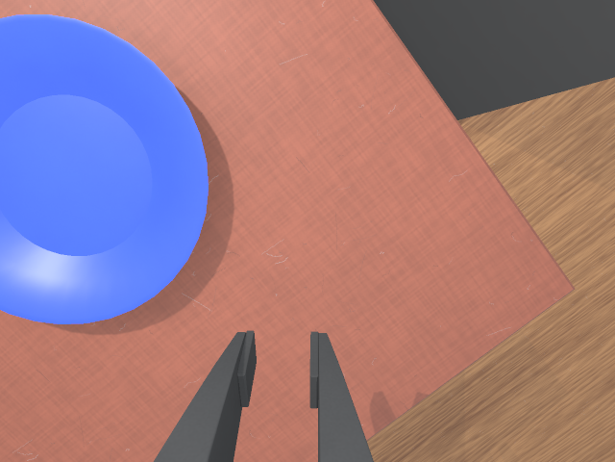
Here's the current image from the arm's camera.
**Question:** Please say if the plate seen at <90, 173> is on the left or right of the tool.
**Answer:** left

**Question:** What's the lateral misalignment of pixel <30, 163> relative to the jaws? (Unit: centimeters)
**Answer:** 14.7 left

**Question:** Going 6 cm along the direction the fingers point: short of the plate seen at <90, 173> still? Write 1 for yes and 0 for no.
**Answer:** 1

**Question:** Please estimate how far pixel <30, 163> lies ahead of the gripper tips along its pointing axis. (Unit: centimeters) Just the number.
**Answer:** 11.0

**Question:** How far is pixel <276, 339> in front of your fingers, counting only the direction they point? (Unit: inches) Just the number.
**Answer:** 3.4

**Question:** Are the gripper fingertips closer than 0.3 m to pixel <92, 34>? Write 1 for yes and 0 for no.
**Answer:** 1

